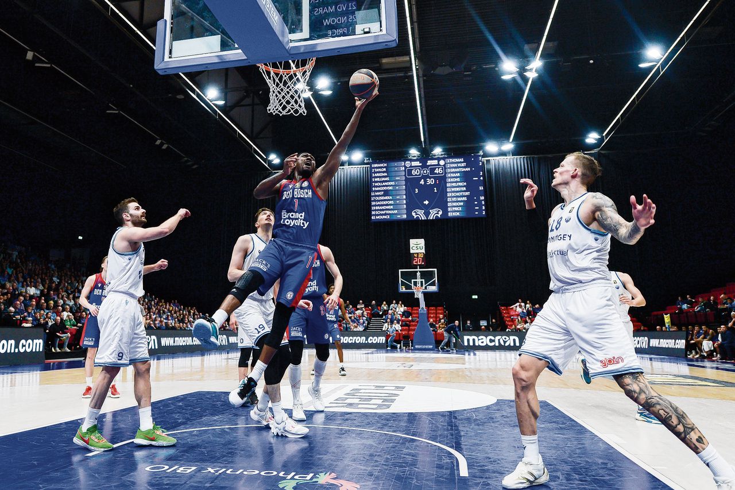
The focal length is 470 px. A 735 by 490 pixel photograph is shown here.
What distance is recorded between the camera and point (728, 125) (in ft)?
60.2

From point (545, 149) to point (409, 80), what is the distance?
9.49 meters

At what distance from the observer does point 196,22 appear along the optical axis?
607 centimetres

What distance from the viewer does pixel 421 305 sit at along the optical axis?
1706 centimetres

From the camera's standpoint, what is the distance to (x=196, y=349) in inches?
713

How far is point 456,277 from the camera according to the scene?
22859mm

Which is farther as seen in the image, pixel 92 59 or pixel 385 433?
pixel 92 59

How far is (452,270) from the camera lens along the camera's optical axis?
22953 mm

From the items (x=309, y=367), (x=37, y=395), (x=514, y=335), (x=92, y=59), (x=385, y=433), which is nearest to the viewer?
(x=385, y=433)

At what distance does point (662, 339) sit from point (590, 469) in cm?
1399

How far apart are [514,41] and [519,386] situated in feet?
48.7

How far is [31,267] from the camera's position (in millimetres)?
17391

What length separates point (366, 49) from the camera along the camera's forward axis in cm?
602

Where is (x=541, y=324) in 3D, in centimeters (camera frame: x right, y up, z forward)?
(109, -50, 296)

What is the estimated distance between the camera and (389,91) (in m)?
18.1

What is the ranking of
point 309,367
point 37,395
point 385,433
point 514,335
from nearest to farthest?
1. point 385,433
2. point 37,395
3. point 309,367
4. point 514,335

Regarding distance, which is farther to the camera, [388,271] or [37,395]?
[388,271]

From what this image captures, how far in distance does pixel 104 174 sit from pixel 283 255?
22.0 m

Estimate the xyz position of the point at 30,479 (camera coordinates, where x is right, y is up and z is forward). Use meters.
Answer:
(-1.83, -1.28, 2.57)

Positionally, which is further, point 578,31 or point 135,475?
point 578,31

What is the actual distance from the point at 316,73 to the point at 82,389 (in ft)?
41.1

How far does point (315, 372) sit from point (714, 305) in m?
14.3

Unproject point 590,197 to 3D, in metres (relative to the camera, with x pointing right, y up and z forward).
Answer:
(1.39, 0.29, 2.93)
